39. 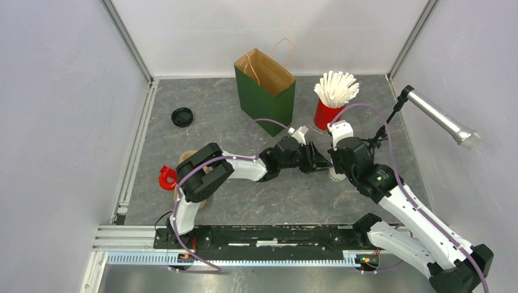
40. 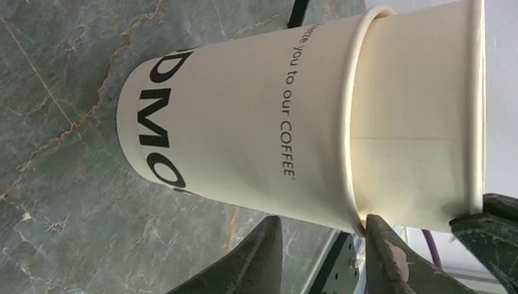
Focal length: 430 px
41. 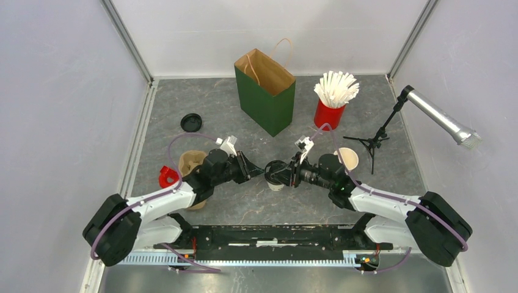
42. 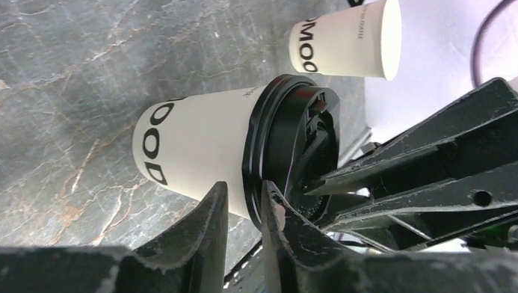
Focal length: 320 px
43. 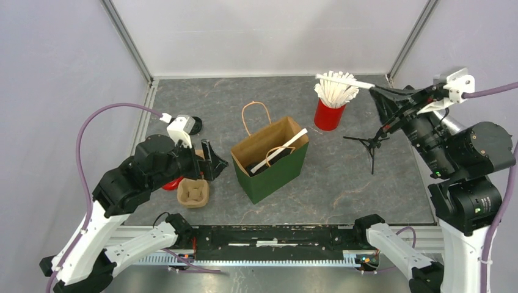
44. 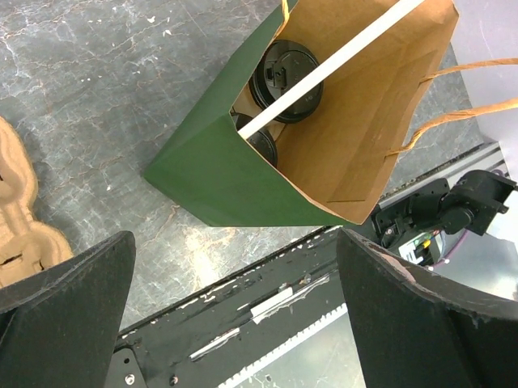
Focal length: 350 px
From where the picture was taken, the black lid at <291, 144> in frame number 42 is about 14.8 centimeters away.
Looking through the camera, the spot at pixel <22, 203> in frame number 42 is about 16.1 centimeters away.
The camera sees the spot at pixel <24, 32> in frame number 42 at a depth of 15.7 centimeters.
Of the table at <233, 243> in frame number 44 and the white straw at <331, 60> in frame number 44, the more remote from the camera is the table.
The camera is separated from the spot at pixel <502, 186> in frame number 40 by 53.7 centimeters.
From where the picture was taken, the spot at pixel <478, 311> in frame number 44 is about 6.9 centimeters away.
